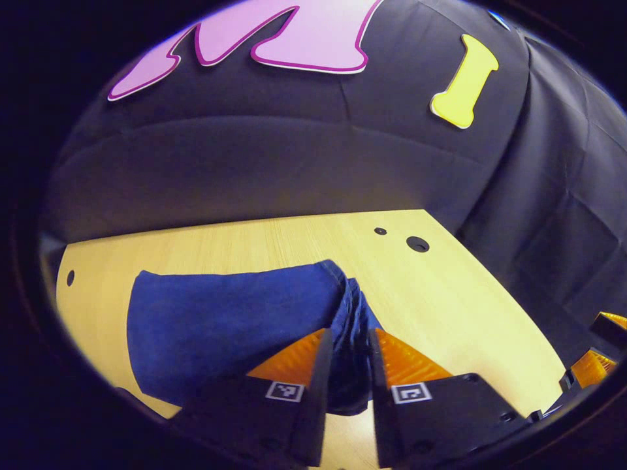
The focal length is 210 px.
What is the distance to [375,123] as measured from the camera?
231 millimetres

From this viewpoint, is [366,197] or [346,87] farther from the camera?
[366,197]

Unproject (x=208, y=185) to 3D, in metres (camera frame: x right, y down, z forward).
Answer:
(-0.150, -0.077, 0.261)

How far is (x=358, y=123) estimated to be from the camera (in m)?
0.228

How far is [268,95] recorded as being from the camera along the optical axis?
0.182m

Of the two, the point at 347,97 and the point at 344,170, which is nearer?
the point at 347,97

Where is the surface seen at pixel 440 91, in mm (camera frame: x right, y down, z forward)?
(172, -250, 195)

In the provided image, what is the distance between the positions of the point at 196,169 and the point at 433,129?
350 mm

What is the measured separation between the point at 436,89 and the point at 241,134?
0.281 metres

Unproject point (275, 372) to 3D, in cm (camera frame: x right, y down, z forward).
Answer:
(-2.3, 7.5, 8.1)

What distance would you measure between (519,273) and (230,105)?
0.777 metres

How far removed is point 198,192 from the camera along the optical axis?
265mm

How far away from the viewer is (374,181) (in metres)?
0.318

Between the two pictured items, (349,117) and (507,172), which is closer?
(349,117)

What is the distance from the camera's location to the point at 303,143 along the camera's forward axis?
0.797ft

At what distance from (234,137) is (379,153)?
0.201 metres

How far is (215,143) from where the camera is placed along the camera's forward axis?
212 mm

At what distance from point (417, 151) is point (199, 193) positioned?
0.338 metres

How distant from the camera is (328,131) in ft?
0.764

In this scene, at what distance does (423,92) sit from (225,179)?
1.012ft

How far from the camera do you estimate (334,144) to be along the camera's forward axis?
251 mm
